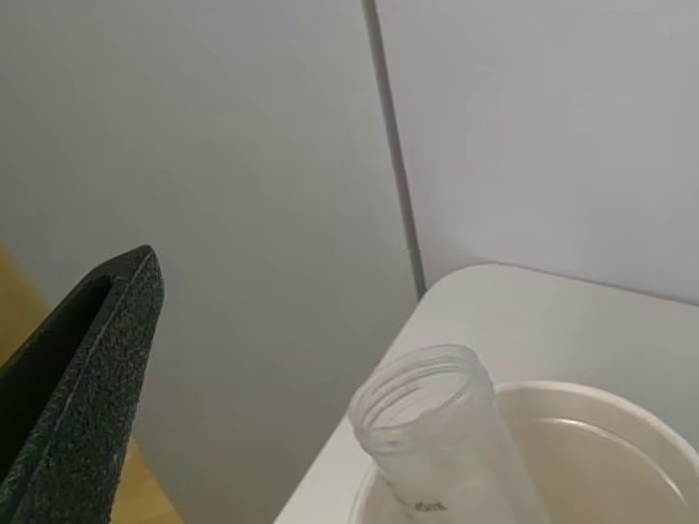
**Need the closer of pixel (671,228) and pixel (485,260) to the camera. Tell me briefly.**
Pixel (671,228) is closer.

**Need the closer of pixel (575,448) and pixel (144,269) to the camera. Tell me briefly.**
Pixel (144,269) is closer.

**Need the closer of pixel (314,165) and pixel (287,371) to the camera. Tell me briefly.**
Pixel (314,165) is closer.

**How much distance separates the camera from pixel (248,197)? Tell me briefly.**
Maybe 47.5 cm.

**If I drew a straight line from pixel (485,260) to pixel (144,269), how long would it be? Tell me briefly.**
Roughly 28.5 cm in a straight line.

